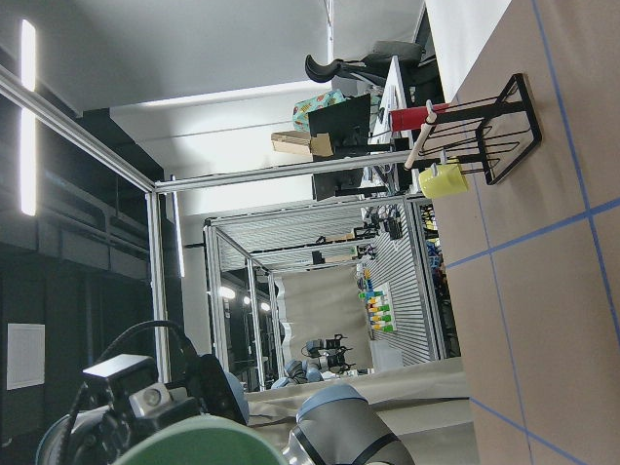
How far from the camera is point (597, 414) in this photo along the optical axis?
0.695 metres

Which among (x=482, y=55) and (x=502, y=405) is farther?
(x=502, y=405)

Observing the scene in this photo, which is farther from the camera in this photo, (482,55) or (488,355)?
(488,355)

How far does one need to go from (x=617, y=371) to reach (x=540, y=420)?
1.054 ft

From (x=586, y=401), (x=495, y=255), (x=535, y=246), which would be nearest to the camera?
(x=586, y=401)

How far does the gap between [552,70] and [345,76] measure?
2.200 m

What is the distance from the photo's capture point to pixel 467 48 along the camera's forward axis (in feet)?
4.136

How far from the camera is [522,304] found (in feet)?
2.991

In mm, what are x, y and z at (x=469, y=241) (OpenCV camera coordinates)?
(415, 23, 1171)

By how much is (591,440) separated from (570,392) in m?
0.077

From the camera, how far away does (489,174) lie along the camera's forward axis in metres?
0.962

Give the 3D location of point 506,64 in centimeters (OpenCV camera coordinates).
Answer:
(36.6, -31.3, 83.6)

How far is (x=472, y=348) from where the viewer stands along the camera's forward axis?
4.142 feet

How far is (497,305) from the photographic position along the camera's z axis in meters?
1.042

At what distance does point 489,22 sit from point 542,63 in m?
0.461

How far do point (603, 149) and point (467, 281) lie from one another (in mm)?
682

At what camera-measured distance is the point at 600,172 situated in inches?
24.03

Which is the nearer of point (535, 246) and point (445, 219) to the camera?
point (535, 246)

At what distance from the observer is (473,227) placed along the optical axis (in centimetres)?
113.3

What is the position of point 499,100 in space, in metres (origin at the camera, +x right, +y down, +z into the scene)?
(0.363, -0.252, 0.860)

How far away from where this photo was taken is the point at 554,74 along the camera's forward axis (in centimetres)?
68.7

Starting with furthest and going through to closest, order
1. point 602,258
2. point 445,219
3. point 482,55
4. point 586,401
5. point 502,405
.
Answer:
point 445,219 > point 502,405 > point 482,55 > point 586,401 > point 602,258

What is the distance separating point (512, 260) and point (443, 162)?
0.286 meters
